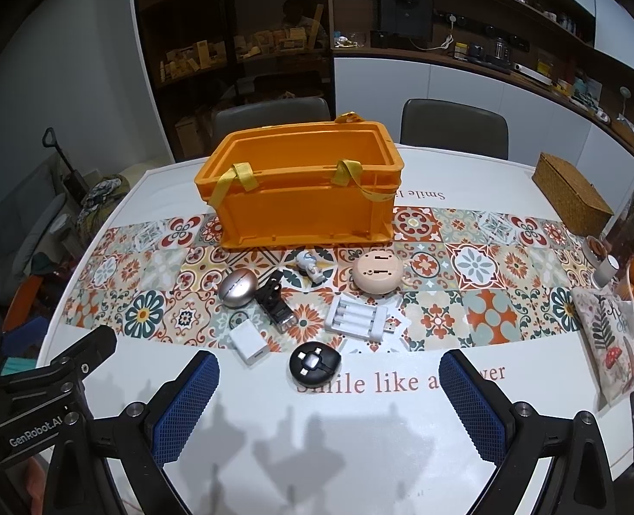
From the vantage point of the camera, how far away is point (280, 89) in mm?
1214

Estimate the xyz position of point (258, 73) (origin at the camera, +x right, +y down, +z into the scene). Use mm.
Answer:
(-355, -1106, 1289)

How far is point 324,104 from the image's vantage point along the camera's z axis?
0.716 meters

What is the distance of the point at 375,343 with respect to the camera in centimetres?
31.8

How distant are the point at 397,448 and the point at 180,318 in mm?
350

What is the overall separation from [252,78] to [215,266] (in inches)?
56.51

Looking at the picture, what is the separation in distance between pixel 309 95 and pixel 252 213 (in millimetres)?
993

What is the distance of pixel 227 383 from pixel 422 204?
46.7 centimetres

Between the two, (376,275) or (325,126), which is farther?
(325,126)

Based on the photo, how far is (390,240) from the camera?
0.417 metres

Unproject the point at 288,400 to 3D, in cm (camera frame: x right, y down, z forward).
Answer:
(-3.5, 16.6, 27.8)

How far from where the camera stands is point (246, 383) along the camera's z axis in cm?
29.5

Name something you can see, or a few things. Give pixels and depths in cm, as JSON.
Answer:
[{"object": "orange crate", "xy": [298, 195], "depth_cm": 36.3}, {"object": "white table", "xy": [368, 433], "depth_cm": 24.5}]

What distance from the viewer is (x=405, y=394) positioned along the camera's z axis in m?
0.270

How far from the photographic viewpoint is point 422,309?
1.131 ft

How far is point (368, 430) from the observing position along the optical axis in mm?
247

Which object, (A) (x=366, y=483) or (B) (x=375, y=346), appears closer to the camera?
(A) (x=366, y=483)

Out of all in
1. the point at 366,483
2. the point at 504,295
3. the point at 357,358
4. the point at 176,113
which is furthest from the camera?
the point at 176,113
